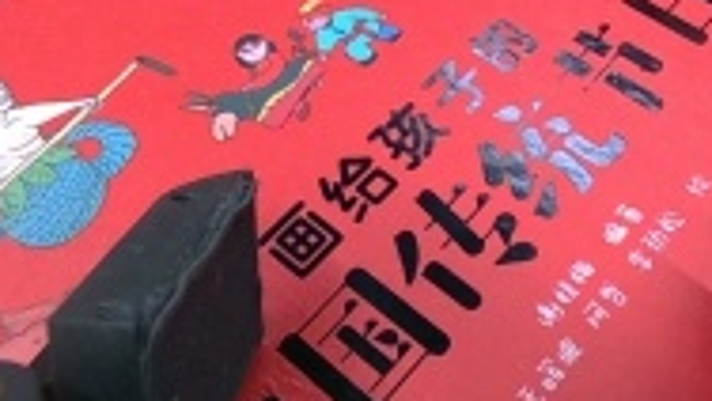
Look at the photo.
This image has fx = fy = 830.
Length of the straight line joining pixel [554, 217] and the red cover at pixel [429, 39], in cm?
3.7 cm

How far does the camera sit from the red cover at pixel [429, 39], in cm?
13.0 cm

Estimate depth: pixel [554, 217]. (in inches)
4.4 in

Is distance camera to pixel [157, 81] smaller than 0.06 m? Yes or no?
No

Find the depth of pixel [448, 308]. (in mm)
107 mm

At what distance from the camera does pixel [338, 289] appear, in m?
0.110 m

